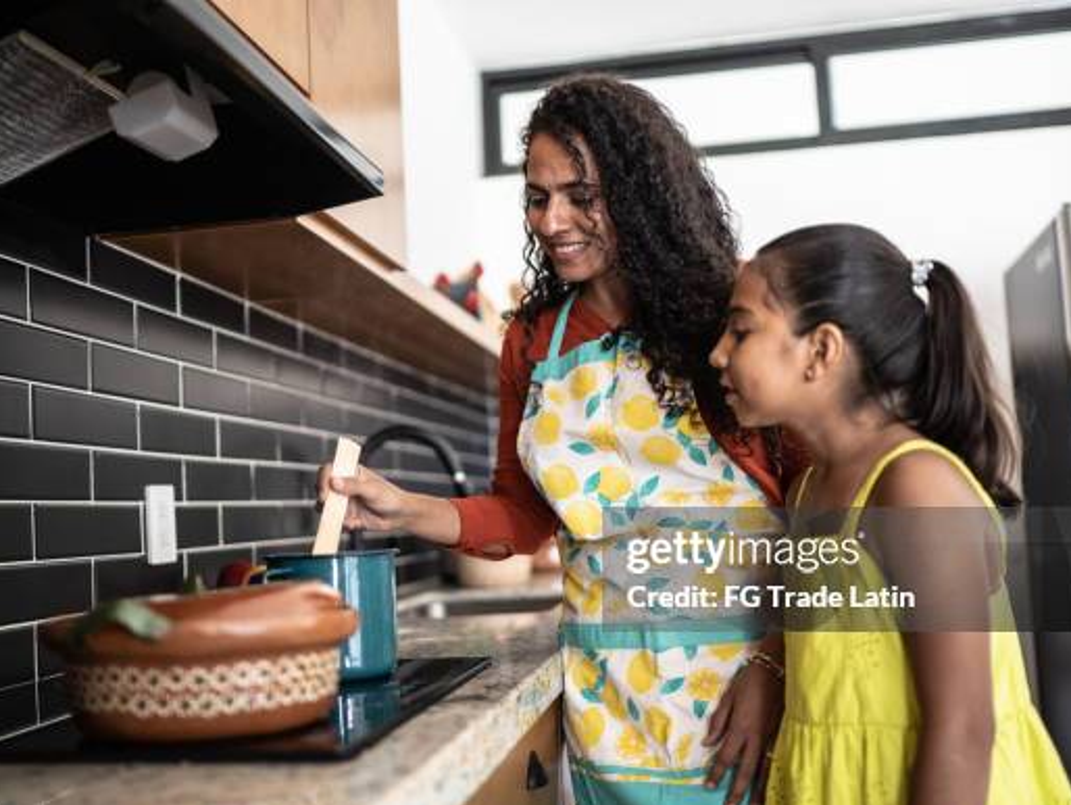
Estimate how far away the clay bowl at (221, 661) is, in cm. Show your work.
Edge pixels: (51, 647), (357, 615)
Actual span ≈ 20.8 cm
Apparent span = √((357 - 51)² + (647 - 615)²) = 308 px
Focal length ≈ 1080 px
Distance from the camera = focal length × actual span / apparent span = 1080 × 20.8 / 308 = 72.9 cm
